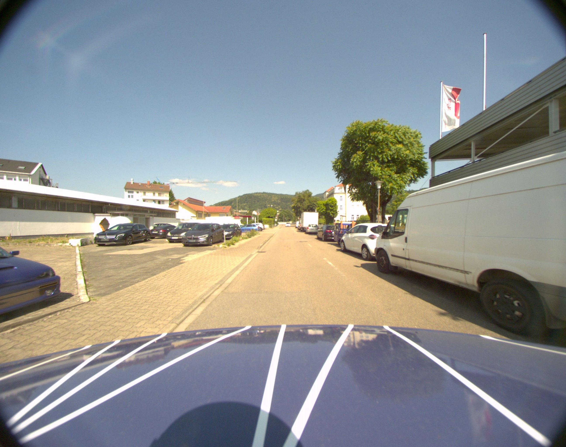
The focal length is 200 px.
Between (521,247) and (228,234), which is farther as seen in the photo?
(228,234)

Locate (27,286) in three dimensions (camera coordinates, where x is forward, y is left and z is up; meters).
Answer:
(3.19, 4.12, -0.97)

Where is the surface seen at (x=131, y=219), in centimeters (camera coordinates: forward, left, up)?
(1902, 1464, 58)

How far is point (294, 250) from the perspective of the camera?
1243cm

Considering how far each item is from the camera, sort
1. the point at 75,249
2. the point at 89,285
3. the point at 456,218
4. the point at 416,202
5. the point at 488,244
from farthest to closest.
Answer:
the point at 75,249
the point at 89,285
the point at 416,202
the point at 456,218
the point at 488,244

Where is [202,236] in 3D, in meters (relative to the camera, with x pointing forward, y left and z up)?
(12.83, 5.30, -0.70)

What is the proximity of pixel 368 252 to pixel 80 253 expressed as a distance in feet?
47.8

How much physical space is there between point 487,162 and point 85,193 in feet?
117

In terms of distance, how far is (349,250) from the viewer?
32.0ft

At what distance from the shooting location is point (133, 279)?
19.3 ft

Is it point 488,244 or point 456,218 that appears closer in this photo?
point 488,244

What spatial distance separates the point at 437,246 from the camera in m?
3.89

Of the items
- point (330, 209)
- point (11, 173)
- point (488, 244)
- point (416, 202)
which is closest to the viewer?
point (488, 244)

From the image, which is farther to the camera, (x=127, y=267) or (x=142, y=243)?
(x=142, y=243)

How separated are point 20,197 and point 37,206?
1.04 meters

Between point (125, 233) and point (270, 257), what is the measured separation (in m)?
11.0

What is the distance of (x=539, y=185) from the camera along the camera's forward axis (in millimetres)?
2473

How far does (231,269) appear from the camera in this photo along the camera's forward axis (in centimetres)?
730

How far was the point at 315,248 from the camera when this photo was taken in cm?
1310

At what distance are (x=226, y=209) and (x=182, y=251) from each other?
55.5 meters

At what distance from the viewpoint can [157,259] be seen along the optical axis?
353 inches

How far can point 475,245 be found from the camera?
314cm

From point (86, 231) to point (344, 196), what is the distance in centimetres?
7361
